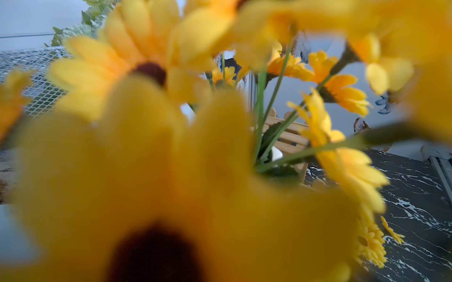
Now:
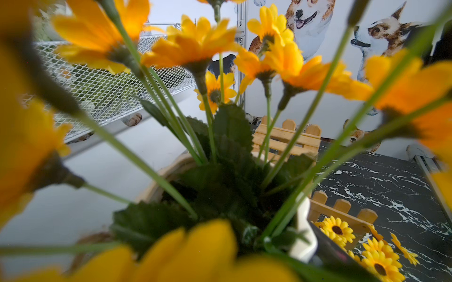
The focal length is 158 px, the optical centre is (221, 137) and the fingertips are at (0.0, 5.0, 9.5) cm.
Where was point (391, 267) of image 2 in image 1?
[373, 240]
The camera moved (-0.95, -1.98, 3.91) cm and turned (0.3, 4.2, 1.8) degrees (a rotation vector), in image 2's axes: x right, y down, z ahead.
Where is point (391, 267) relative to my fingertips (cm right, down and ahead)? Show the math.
Match in image 1: (373, 240)
Lens distortion: small
Without the rotation = (373, 240) rotated by (-0.3, -4.2, -1.8) degrees = (355, 230)
Shift in y = 230 − 267 = -37 px
Pixels from centre = 230 − 137 = 93 px
Depth = (focal length × move down − pixels from centre × move ahead) ÷ shift = (158 × (-1.98) − 93 × 3.91) ÷ (-37) = (-312.84 − 363.63) ÷ (-37) = -676.47 ÷ (-37) = 18.3 cm
Right of the camera ≈ 19.8 cm
Down from the camera ≈ 14.1 cm
Offset = (right, down, depth) − fingertips = (19.8, 14.1, 18.3) − (0.0, 5.0, 9.5) = (19.8, 9.1, 8.8) cm
Would the fingertips close on that exact spot? no
